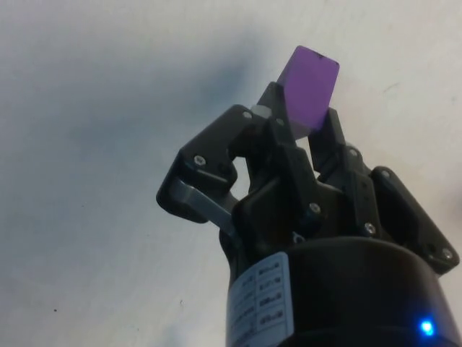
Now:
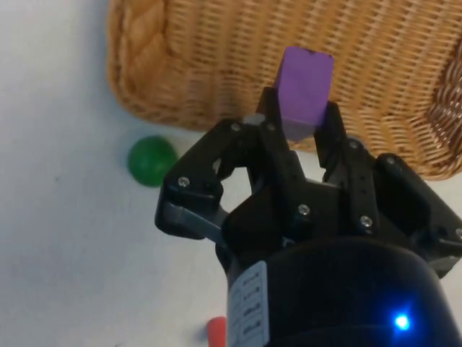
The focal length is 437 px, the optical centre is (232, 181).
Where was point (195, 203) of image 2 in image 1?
moved
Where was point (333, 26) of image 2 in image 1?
out of view
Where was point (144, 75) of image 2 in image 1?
out of view
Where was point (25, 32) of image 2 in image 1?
out of view
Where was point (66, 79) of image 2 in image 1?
out of view
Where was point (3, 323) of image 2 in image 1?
[87, 129]
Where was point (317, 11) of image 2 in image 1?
out of view
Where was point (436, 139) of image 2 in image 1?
out of view
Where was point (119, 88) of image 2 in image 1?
out of view
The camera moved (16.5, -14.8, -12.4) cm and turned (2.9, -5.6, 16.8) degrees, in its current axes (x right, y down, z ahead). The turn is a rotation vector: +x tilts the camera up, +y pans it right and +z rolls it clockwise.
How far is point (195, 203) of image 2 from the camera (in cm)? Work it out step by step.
Match in image 1: it moved, so can't triangulate
Depth ≈ 15.1 cm
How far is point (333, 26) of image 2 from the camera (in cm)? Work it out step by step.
Match in image 1: out of view, so can't triangulate
Depth ≈ 34.4 cm
